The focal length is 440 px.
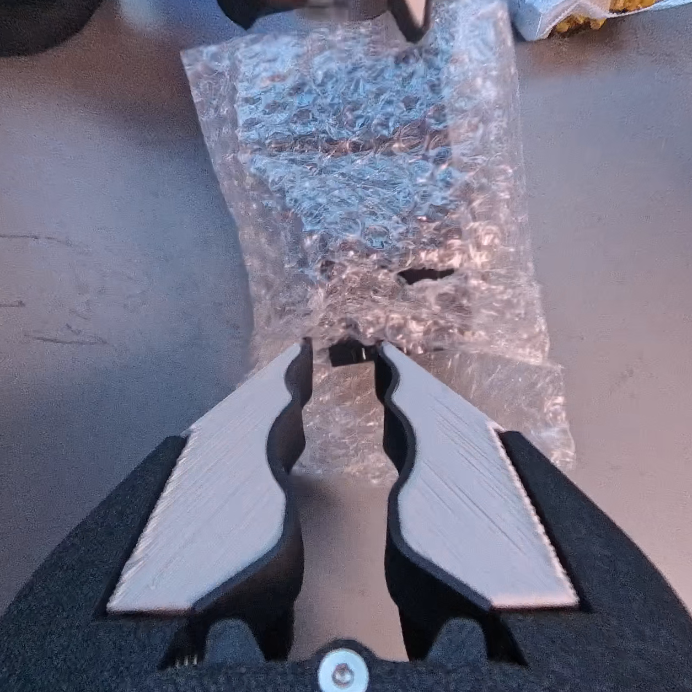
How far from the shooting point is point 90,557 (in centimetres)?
6.6

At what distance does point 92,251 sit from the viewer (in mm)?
214

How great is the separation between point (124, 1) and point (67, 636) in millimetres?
368

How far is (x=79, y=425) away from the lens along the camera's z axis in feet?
0.573

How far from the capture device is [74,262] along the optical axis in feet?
0.692

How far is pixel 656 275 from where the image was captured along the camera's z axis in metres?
0.241

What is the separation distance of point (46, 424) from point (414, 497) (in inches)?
6.41

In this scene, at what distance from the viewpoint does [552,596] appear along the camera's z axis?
0.060m

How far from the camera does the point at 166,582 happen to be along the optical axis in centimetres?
6.2

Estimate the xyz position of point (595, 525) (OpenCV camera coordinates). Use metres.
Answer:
(0.042, 0.031, 0.072)

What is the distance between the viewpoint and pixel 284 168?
16.7 centimetres

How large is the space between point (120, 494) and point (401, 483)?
0.170ft

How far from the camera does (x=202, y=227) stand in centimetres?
22.7

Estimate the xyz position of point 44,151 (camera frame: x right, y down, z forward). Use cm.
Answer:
(-15.4, -9.6, 24.0)

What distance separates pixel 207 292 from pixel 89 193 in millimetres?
83

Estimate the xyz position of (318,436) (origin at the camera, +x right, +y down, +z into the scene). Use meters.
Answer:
(-0.010, 0.035, 0.160)
